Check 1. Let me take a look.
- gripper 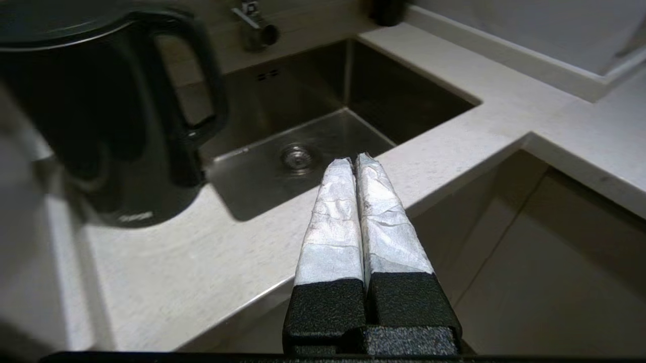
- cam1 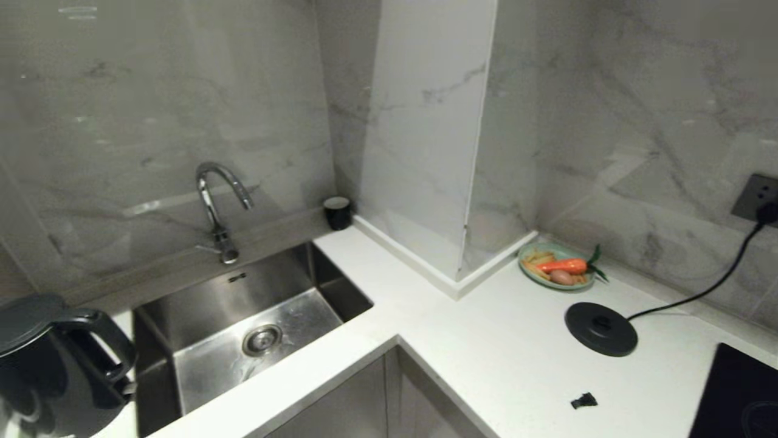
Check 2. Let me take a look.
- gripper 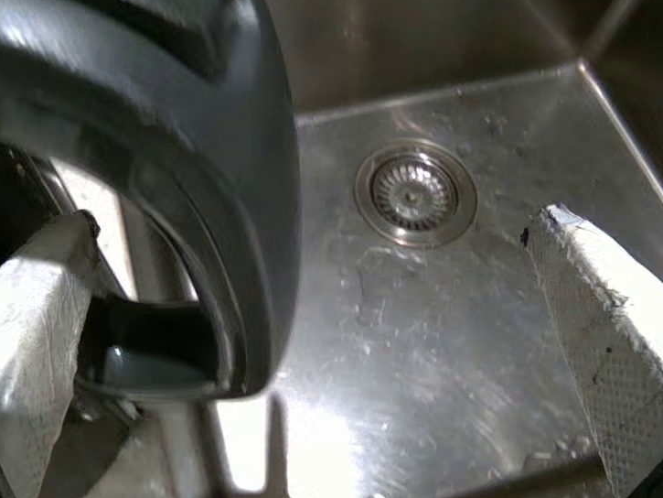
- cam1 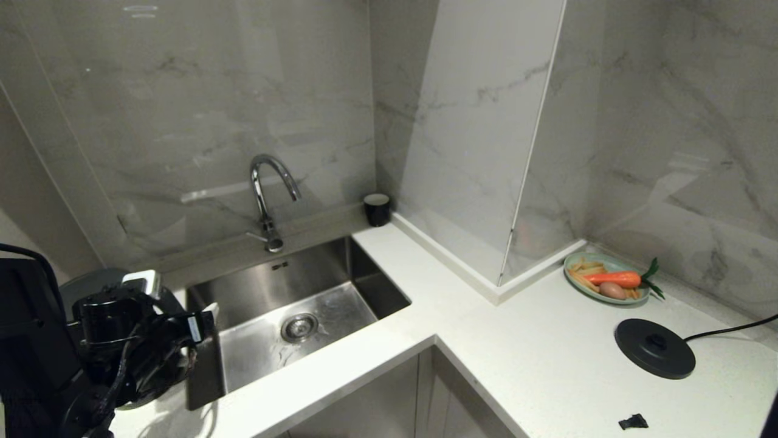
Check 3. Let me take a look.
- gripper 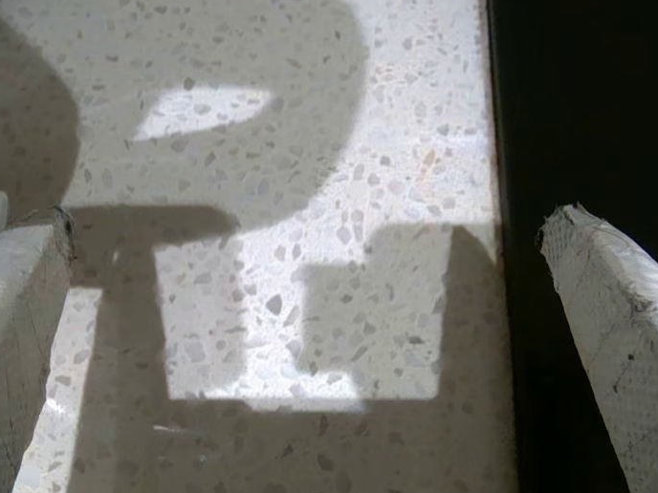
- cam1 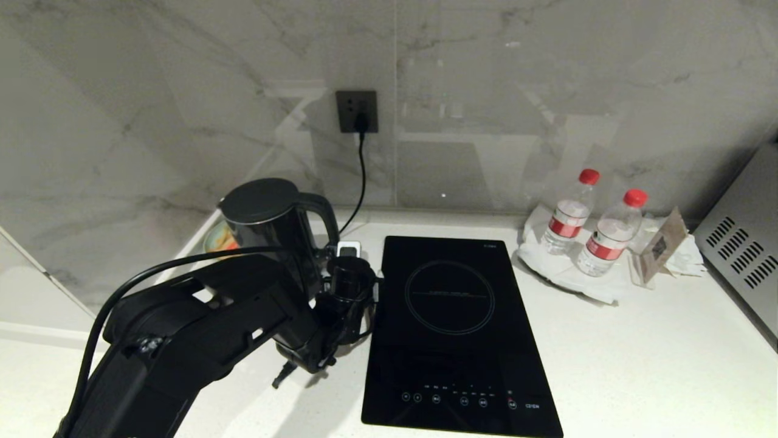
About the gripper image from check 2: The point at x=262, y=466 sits 17.8 inches from the camera.
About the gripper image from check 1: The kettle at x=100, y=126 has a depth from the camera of 11.4 inches.
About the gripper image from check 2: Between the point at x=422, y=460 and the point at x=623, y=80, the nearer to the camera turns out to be the point at x=422, y=460.
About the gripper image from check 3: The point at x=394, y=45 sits 7.3 inches from the camera.
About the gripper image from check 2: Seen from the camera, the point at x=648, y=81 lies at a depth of 22.8 inches.
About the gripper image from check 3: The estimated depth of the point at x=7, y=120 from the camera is 6.5 inches.
